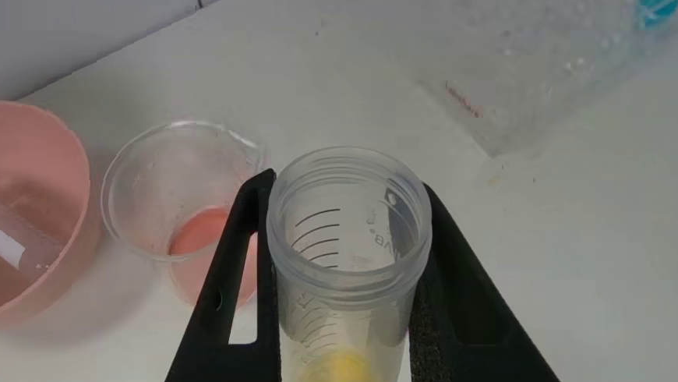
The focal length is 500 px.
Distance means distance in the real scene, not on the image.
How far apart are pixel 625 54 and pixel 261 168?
310 mm

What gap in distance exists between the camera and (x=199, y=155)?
0.307 meters

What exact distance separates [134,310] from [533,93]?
13.46 inches

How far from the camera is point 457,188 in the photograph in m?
0.374

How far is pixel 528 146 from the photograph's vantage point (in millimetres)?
391

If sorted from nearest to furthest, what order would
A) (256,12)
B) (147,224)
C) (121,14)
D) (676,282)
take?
(147,224), (676,282), (121,14), (256,12)

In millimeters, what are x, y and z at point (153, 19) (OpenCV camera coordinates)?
(-161, -148, 423)

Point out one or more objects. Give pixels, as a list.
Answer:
- clear rack (545, 48)
- ribbed clear yellow tube (347, 297)
- beaker (171, 195)

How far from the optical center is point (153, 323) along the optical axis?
32.5cm

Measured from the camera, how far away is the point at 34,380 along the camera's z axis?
0.306 m

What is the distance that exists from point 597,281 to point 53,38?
43.5cm

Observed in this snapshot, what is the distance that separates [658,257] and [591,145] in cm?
9.2

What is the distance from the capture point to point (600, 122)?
1.321ft

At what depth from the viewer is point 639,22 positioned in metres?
0.449

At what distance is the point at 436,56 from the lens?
42.9cm

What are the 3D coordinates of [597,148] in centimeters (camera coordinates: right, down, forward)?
(19.0, -3.1, 39.2)

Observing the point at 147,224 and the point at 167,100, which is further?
the point at 167,100

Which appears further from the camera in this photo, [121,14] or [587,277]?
[121,14]
